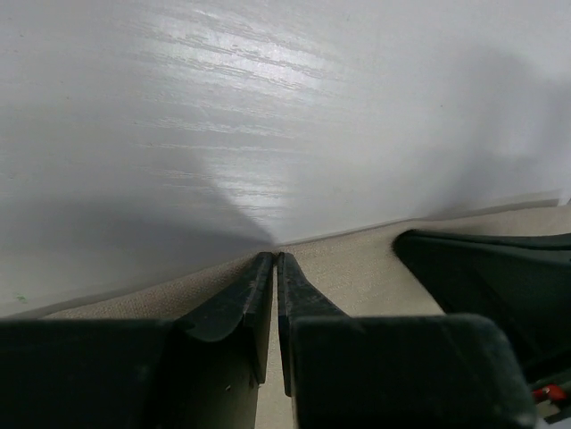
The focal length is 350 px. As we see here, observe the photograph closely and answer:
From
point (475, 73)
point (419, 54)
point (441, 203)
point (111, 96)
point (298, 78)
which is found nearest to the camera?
point (111, 96)

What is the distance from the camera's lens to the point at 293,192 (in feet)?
0.467

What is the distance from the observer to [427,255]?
0.186 meters

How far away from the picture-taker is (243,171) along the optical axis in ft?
0.414

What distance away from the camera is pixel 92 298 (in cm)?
11.7

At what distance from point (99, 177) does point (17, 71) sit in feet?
0.104

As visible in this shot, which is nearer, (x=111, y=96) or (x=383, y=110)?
(x=111, y=96)

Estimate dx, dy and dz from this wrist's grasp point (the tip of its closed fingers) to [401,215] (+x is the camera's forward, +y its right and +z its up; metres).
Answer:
(0.037, 0.066, 0.018)

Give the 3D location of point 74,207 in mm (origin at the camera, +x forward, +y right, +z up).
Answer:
(102, -63, 3)

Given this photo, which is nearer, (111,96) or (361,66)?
(111,96)

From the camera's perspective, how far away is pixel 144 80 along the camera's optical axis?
97mm

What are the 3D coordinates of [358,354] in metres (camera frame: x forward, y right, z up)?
(0.032, 0.006, -0.012)

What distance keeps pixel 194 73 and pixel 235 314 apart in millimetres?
71

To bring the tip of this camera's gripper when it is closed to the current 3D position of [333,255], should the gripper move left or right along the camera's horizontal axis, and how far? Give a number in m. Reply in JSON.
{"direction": "right", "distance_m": 0.028}

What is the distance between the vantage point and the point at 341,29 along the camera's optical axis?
0.122m

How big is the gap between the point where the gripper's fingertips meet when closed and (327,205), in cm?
3.3

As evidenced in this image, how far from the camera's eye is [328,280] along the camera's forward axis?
0.177 metres

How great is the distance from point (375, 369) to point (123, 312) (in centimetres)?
11.6

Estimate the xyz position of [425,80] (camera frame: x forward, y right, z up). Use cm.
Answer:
(15.3, 6.1, 6.1)

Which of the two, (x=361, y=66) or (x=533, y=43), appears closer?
(x=361, y=66)

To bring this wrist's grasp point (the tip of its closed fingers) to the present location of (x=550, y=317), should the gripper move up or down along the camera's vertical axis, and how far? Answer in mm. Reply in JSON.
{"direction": "down", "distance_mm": 28}

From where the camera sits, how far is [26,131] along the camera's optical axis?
8.9cm

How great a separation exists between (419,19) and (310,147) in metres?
0.067

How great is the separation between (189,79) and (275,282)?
0.066 meters

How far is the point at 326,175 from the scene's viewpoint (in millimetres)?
148

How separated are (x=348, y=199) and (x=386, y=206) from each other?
28 millimetres

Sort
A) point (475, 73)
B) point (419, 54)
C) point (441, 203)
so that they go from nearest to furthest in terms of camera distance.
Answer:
point (419, 54), point (475, 73), point (441, 203)
